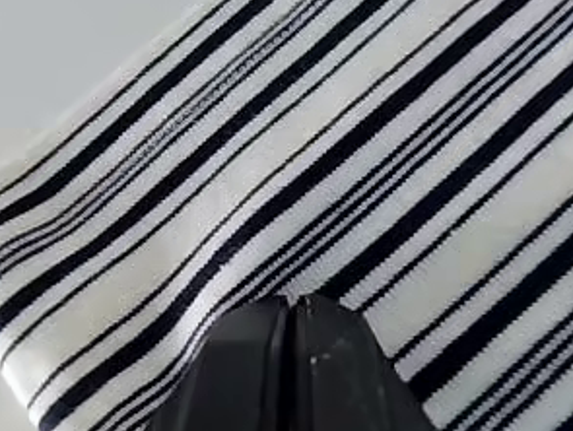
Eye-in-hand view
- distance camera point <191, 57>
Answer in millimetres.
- 133 mm.
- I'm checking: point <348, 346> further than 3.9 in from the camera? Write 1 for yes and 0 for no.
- 0
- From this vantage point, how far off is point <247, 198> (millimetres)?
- 112 mm.
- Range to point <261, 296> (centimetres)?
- 10.4 cm.
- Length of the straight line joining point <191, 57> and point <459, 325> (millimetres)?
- 81 mm.
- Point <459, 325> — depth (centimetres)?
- 9.5 cm.
